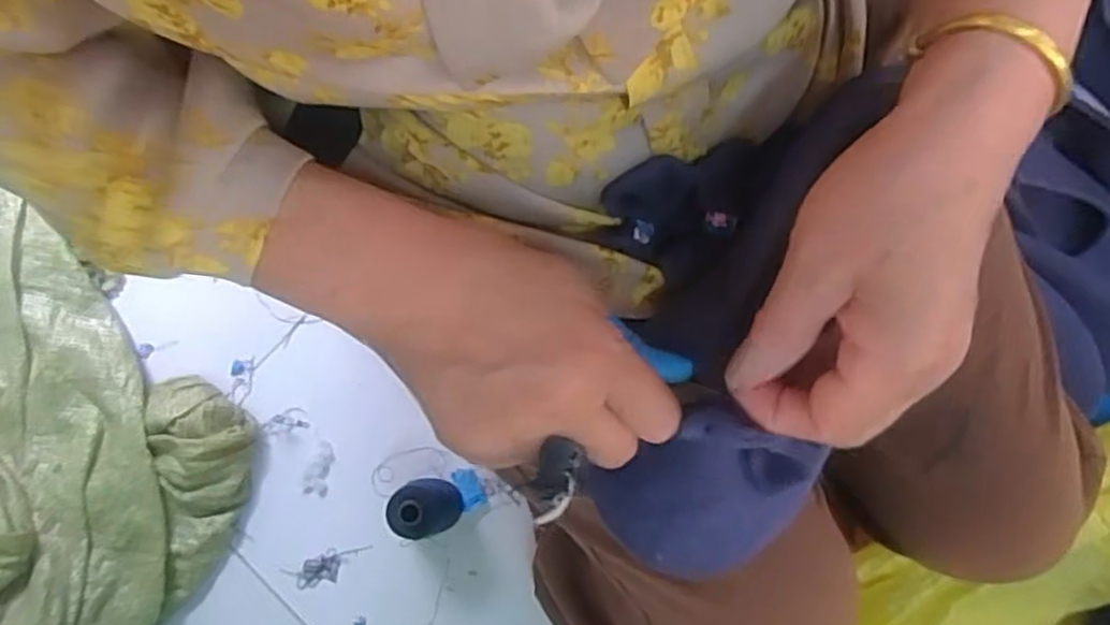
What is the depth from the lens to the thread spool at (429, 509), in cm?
75.3
